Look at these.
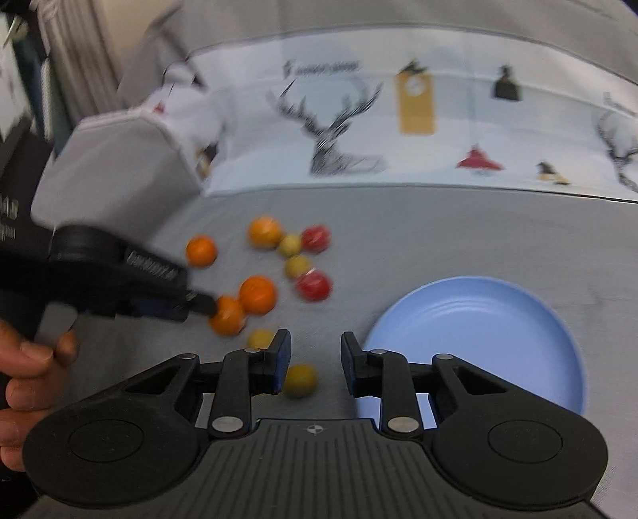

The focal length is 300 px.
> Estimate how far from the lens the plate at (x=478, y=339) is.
238 millimeters
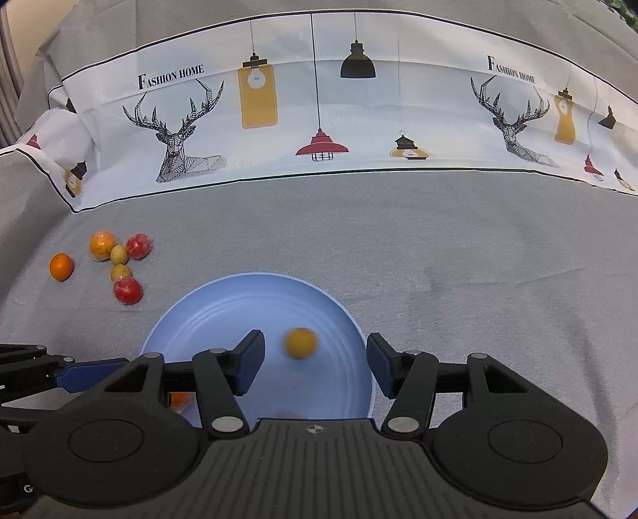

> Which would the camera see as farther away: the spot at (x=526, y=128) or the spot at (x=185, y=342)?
The spot at (x=526, y=128)
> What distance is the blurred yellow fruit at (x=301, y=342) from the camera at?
238 millimeters
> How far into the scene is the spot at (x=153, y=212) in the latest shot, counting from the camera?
381 millimeters
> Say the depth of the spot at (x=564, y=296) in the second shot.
253 millimeters
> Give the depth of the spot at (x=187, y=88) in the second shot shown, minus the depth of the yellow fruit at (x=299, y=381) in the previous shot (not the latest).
187 millimeters
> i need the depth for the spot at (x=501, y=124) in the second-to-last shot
399 millimeters
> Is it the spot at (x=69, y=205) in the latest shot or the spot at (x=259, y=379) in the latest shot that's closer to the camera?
The spot at (x=259, y=379) in the latest shot
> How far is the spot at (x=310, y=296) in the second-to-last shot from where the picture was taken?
291 millimeters
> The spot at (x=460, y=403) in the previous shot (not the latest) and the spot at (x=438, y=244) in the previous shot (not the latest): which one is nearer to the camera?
The spot at (x=460, y=403) in the previous shot (not the latest)
